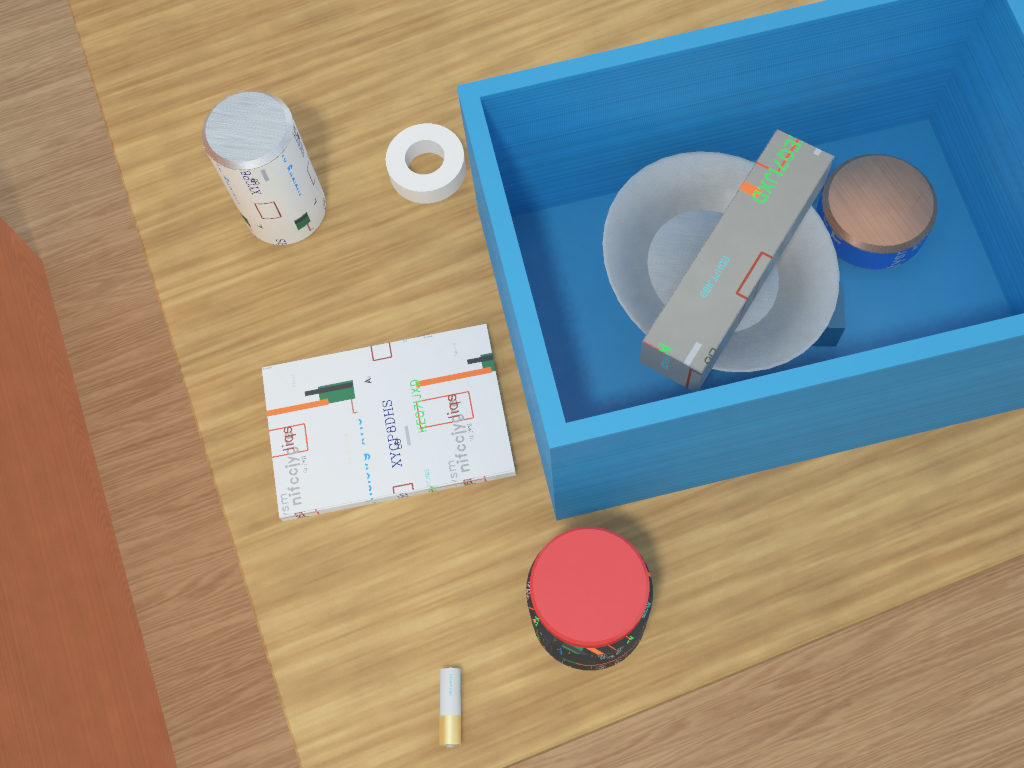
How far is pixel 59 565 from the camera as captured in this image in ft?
4.247

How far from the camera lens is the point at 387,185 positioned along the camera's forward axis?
95.2 centimetres

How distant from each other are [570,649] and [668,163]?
0.359 metres

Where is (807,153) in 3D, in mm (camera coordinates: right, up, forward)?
(203, 159, 811)

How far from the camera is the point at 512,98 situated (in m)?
0.786

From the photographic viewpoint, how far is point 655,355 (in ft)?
2.535

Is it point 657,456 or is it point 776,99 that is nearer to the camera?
point 657,456

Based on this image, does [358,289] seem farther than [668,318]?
Yes

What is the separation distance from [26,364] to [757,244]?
1007mm

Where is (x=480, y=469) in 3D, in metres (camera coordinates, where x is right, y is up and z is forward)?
(-0.023, -0.062, 0.851)

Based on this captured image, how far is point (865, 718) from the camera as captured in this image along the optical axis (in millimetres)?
1405

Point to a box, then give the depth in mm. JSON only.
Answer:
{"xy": [735, 261], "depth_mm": 782}

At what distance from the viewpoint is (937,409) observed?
2.639ft

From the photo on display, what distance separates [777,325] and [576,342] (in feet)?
0.491

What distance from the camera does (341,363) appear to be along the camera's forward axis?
887 millimetres

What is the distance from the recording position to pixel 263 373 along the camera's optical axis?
0.887 metres

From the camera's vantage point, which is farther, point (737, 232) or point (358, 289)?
point (358, 289)

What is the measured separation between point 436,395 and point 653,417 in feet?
0.755
